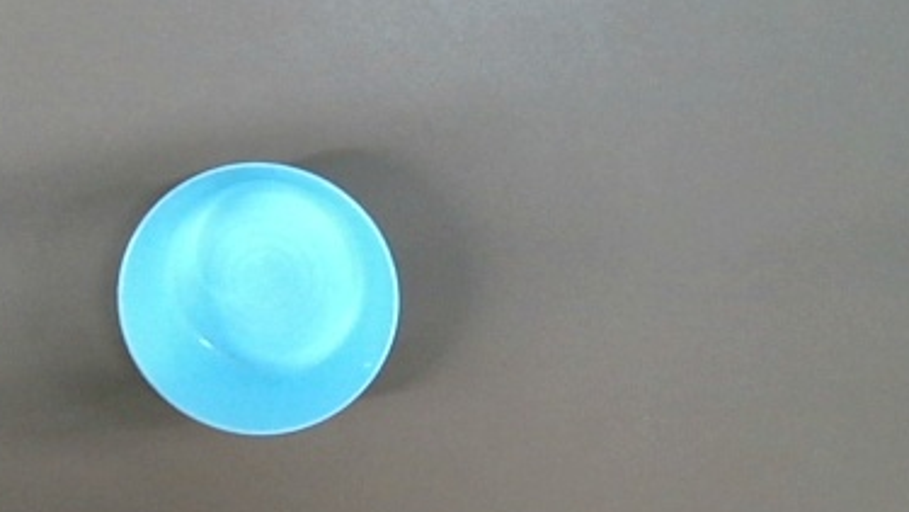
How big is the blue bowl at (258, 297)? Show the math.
True size ≈ 12.5 cm
Edge pixels: (117, 299), (398, 299)
Size in the image = 398 − 117 = 281 px
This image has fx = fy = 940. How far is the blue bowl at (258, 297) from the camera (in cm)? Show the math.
Depth = focal length × true size / size in the image = 940 × 12.5 / 281 = 41.8 cm
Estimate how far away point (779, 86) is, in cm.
42.2
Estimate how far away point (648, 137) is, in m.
0.429
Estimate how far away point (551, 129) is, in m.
0.429
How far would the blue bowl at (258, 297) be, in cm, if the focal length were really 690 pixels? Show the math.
Depth = focal length × true size / size in the image = 690 × 12.5 / 281 = 30.7 cm
